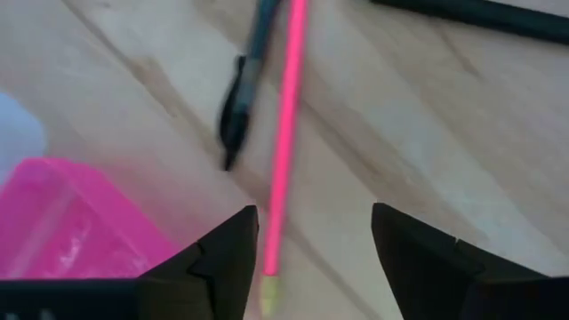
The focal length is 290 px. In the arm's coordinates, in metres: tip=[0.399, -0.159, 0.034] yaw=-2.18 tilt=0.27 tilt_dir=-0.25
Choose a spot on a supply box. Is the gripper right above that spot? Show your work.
Supply box: pixel (61, 221)
Going straight down, the gripper lands at: (313, 195)
Error right in the picture ~ -0.137 m
Error up in the picture ~ -0.018 m
Picture right, in the arm's axes = (cos(yaw), sin(yaw)) = (cos(-2.18), sin(-2.18)) = (-0.572, -0.820)
Picture up, in the arm's axes = (-sin(yaw), cos(yaw)) = (0.820, -0.572)
Move = error right * picture right + error up * picture up = -0.137 * (-0.572, -0.820) + (-0.018) * (0.820, -0.572) = (0.064, 0.123) m
Target = tip + move = (0.399, -0.159) + (0.064, 0.123) = (0.463, -0.036) m
Distance to move = sqrt(0.064**2 + 0.123**2) = 0.139 m
Lined up (within 0.02 m)? 0.139 >= 0.02, so no
